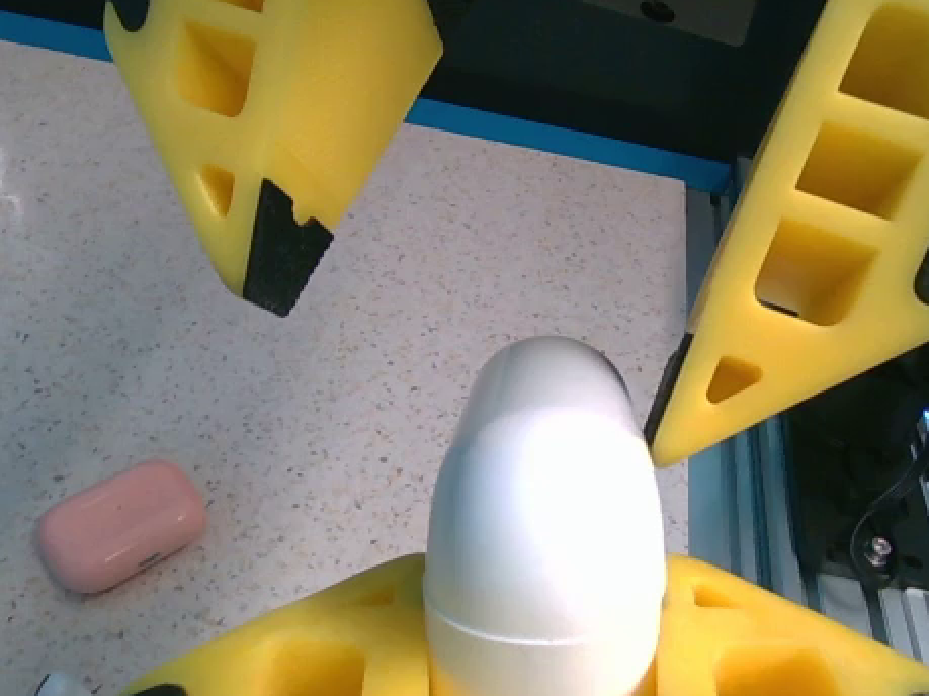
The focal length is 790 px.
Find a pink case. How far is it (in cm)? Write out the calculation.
Location: (122, 525)
Opposite edges: (99, 483), (142, 569)
Size in the image = √((142 - 99)² + (569 - 483)²) = 96 px
True size ≈ 4.1 cm
Distance from the camera = focal length · true size / size in the image = 790 · 4.1 / 96 = 33.7 cm
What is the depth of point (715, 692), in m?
0.067
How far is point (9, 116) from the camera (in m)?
0.567
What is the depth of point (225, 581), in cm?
32.6
